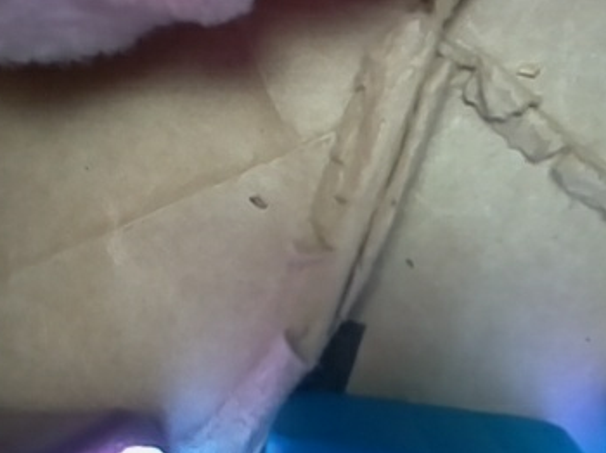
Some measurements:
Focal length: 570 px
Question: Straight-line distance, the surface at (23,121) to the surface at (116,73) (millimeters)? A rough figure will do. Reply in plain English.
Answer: The 3D distance between the surface at (23,121) and the surface at (116,73) comes to 13mm.

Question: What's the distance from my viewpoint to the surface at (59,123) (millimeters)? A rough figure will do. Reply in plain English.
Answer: The surface at (59,123) lies at roughly 70mm from the camera.

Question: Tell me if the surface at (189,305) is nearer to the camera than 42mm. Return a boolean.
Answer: False

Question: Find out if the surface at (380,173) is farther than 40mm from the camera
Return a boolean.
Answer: True

